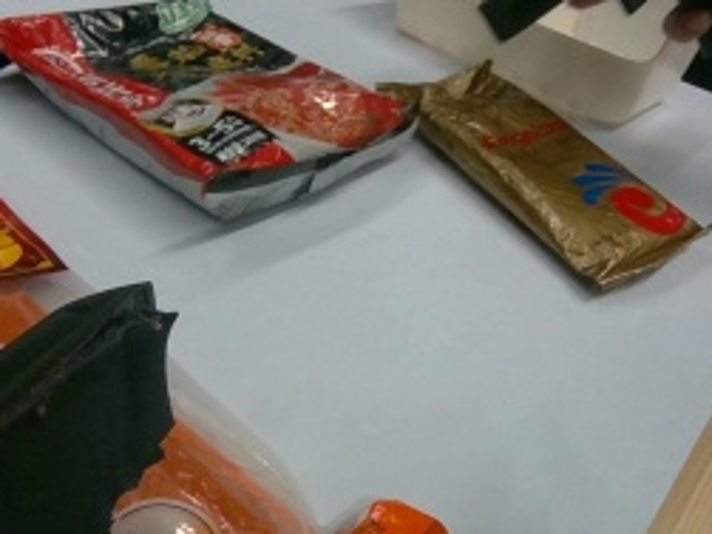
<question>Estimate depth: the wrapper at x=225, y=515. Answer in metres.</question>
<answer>0.155 metres</answer>
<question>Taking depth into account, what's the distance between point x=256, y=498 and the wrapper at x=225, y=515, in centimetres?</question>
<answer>1.7 centimetres</answer>
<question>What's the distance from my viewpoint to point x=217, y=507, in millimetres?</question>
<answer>157 millimetres</answer>
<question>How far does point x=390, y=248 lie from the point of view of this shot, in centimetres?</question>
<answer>28.7 centimetres</answer>
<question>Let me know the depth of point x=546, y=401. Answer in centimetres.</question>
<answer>22.6 centimetres</answer>
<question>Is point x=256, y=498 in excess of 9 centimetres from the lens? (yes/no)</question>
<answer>yes</answer>
